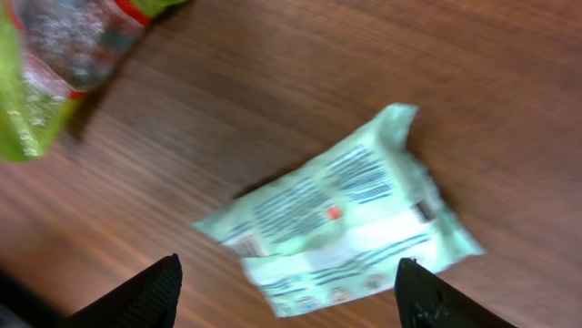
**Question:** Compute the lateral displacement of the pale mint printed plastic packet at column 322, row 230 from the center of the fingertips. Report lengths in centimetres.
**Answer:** From here, 1.6 cm to the right.

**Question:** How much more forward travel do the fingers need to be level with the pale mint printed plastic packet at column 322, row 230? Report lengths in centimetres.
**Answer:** Still 3.8 cm.

